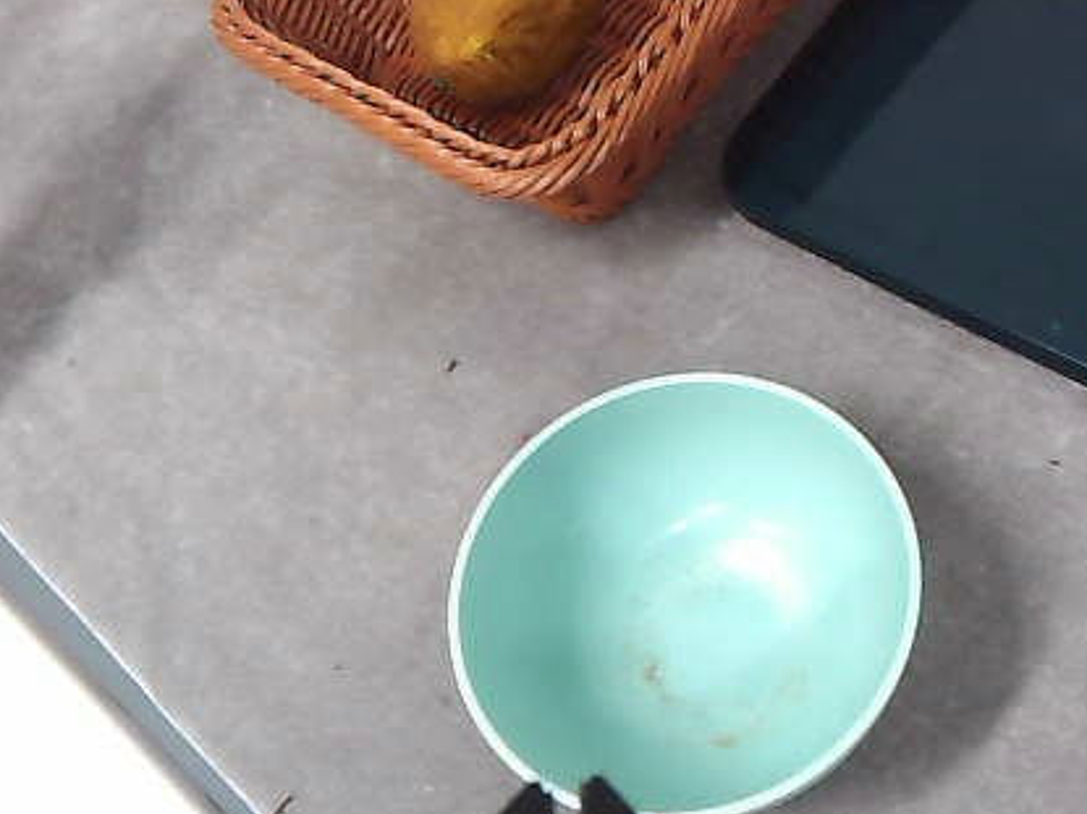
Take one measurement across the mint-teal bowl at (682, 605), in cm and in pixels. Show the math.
Actual size ≈ 11.7 cm
Edges: (462, 545), (909, 647)
Apparent size = √((909 - 462)² + (647 - 545)²) = 458 px
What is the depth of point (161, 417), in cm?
45.0
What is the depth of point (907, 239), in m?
0.37
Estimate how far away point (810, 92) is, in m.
0.41
